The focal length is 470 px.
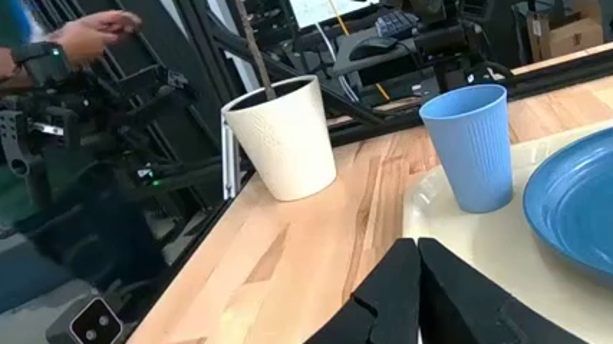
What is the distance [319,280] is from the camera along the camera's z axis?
1.446 ft

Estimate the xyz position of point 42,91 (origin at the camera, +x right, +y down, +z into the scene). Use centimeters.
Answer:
(-43.7, -13.6, 84.8)

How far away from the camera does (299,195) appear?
0.64 meters

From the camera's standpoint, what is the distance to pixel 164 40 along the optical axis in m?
3.15

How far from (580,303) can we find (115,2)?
324.1 centimetres

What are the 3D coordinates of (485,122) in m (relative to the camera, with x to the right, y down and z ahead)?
(0.158, -0.044, 0.392)

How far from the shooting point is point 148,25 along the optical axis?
10.170ft

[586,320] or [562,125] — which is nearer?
[586,320]

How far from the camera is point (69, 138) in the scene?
2.724ft

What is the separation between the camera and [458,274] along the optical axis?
8.0 cm

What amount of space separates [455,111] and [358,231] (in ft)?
0.53

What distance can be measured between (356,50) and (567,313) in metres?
0.90

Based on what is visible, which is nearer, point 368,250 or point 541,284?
point 541,284

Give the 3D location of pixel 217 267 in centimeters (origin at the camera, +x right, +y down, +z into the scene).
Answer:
(-9.8, 10.8, 54.3)

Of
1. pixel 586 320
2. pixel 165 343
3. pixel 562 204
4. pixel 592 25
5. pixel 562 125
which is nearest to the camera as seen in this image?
pixel 586 320

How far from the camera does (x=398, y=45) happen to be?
103.0cm

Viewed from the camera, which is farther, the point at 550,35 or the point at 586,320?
the point at 550,35

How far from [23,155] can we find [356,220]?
1.944ft

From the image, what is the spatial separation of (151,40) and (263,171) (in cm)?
274.1

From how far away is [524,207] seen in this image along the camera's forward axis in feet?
1.17

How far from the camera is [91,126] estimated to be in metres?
0.87

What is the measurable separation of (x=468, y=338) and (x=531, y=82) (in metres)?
0.75

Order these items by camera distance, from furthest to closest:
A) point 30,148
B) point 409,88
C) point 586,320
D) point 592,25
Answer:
point 592,25 → point 409,88 → point 30,148 → point 586,320
